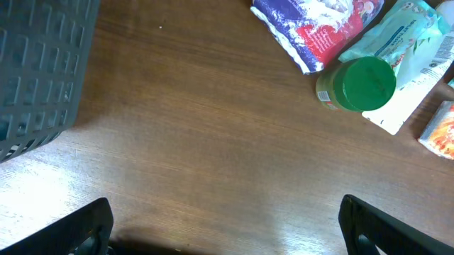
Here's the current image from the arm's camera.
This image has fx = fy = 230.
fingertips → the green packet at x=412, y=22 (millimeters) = 370
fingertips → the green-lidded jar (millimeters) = 250
